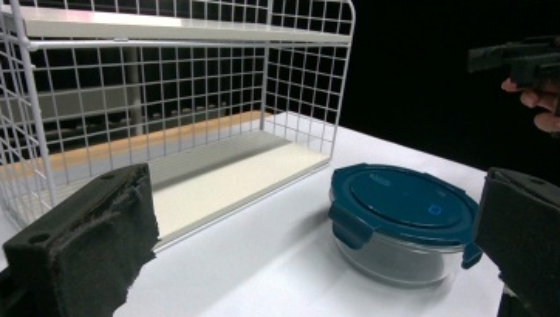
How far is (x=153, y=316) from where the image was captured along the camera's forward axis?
251 mm

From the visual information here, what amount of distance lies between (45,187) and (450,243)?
41.9cm

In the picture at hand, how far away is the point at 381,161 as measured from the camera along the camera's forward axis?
586mm

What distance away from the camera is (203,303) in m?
0.267

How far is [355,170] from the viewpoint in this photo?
1.215 feet

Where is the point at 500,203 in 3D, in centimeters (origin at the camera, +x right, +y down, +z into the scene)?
(5.6, 1.1, 8.3)

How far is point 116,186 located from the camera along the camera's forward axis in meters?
0.073

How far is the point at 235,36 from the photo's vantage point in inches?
11.78

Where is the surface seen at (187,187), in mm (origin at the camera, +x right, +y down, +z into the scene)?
(-111, 36, 406)

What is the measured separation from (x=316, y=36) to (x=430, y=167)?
0.325 metres

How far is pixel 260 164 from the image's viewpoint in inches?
19.31

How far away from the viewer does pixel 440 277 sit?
293mm

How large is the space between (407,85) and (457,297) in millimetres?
680

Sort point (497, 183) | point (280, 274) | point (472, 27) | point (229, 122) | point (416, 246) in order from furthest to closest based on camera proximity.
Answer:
point (472, 27)
point (229, 122)
point (280, 274)
point (416, 246)
point (497, 183)

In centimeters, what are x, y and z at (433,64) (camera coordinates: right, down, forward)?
(38.3, -23.4, 83.3)

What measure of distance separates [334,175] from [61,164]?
35.6cm

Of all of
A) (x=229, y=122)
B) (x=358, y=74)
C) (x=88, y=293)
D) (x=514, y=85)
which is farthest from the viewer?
(x=358, y=74)

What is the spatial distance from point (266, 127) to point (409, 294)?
17.73 inches

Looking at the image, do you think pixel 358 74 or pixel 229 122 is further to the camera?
pixel 358 74

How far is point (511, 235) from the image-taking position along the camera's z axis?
0.079 m

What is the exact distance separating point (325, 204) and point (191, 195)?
169 mm

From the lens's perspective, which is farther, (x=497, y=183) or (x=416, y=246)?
(x=416, y=246)
